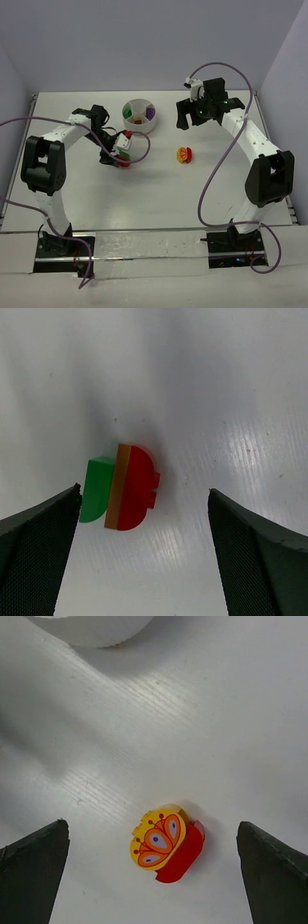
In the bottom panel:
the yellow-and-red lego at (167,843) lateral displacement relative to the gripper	Right 9 mm
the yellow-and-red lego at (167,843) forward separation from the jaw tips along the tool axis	70 mm
